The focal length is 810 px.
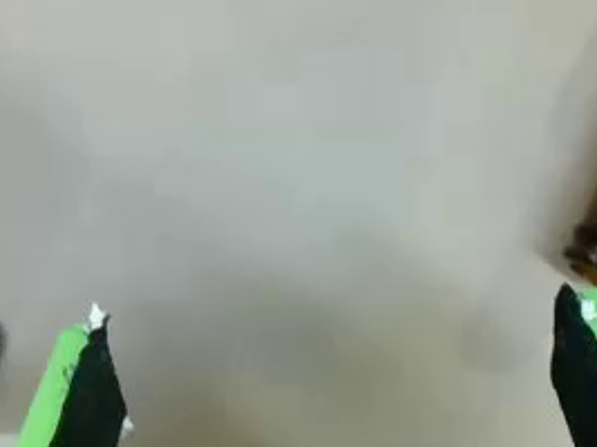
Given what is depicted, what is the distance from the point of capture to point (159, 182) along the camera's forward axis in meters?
0.25

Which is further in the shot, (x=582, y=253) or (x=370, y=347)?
(x=370, y=347)

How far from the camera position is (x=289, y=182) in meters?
0.25

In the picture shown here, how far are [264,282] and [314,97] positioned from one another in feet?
0.20

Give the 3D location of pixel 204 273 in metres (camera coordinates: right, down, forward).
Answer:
(-0.029, 0.016, 0.250)

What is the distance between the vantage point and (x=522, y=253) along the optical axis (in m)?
0.26

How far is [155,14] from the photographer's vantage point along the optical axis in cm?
24.8

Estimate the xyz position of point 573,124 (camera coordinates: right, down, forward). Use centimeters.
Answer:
(9.3, -3.2, 26.4)

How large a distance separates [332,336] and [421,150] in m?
0.07

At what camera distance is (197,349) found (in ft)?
0.82

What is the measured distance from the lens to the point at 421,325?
0.26 meters

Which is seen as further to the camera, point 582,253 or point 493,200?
point 493,200

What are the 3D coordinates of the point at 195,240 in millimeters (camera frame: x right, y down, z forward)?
(-32, 5, 250)

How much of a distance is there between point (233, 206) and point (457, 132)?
76 millimetres

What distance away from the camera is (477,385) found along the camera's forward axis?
260mm

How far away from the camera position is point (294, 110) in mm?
253

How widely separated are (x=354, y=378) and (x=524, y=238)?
2.83 inches

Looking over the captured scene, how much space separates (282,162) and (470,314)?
7.8 cm

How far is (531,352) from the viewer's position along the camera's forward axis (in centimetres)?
26.2

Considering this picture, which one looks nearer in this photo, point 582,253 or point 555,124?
point 582,253
